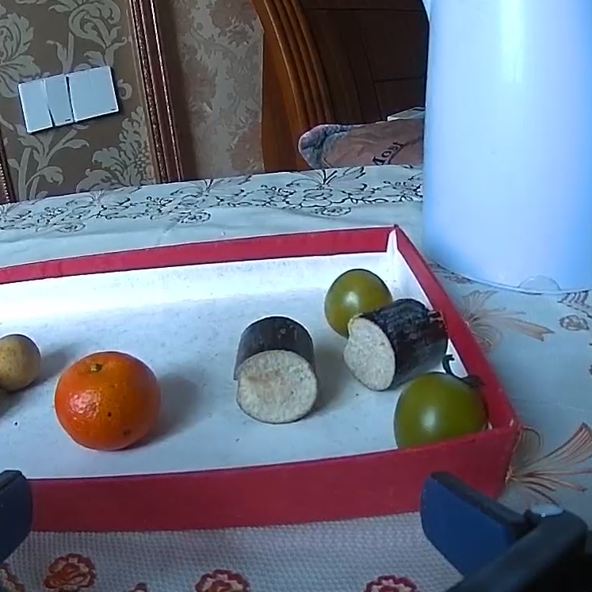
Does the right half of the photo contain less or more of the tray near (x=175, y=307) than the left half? Less
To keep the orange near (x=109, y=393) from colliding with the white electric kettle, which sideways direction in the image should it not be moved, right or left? Right
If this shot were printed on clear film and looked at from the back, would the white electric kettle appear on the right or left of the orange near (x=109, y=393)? Left
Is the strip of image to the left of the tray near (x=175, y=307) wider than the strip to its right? No
